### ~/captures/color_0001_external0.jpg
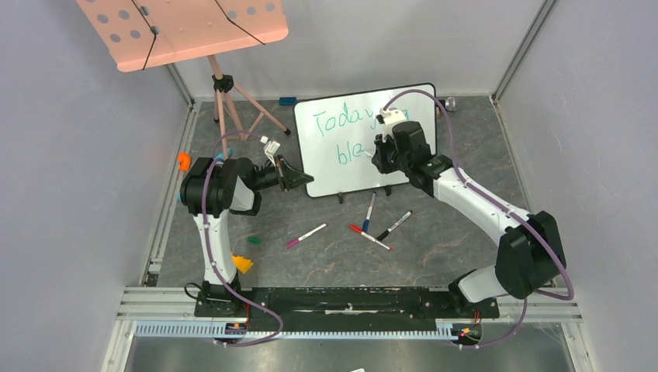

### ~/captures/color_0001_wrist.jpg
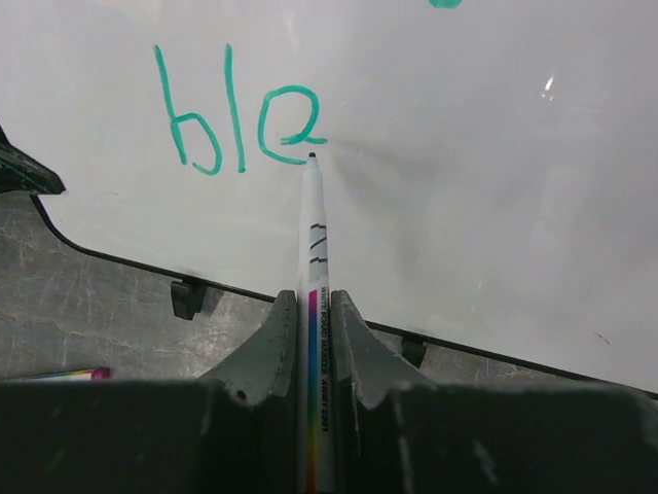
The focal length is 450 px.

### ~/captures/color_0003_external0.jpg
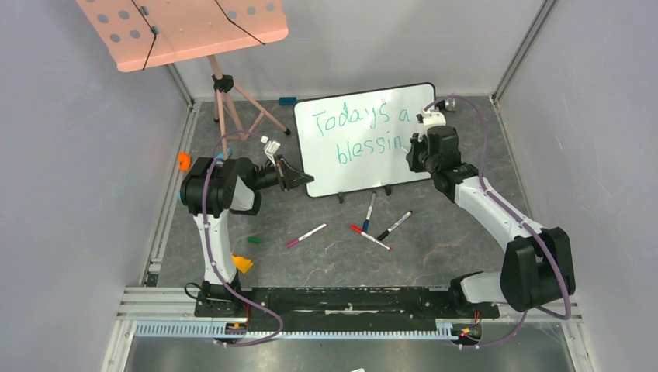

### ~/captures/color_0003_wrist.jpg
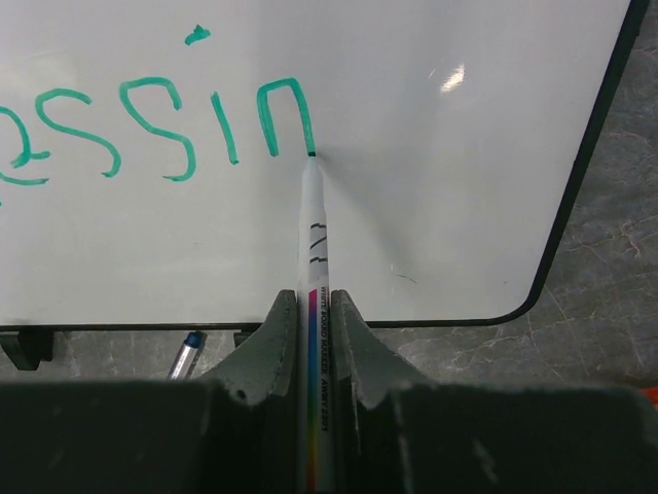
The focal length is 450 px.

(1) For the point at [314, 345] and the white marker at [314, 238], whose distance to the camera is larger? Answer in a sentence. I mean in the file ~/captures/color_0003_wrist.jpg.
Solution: The white marker at [314, 238] is the more distant one.
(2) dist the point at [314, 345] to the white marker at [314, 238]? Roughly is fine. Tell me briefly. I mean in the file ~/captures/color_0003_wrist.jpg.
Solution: Estimated: 5 cm.
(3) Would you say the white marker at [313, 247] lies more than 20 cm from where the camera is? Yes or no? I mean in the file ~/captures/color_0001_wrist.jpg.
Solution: No
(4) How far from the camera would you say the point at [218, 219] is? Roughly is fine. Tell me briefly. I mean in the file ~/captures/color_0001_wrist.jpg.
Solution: Maybe 25 cm.
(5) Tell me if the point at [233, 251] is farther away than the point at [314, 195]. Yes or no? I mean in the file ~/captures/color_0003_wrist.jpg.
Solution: Yes
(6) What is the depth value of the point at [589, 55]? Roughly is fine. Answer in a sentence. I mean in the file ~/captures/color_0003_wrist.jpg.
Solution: I'd estimate 15 cm.
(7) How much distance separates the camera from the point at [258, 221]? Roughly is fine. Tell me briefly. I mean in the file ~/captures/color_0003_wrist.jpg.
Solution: 21 cm.
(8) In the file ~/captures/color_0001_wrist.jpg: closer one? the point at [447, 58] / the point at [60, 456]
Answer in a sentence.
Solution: It looks like the point at [60, 456] is nearer.
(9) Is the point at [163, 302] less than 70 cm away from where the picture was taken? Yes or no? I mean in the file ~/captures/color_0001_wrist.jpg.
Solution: Yes
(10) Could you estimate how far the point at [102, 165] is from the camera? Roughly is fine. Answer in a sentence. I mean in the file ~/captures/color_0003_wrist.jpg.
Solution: The depth is 20 cm.
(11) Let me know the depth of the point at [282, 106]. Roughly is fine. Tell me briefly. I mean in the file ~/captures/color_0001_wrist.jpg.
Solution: 19 cm.
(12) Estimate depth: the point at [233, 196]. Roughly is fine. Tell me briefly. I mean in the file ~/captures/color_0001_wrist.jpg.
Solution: Somewhere near 23 cm.
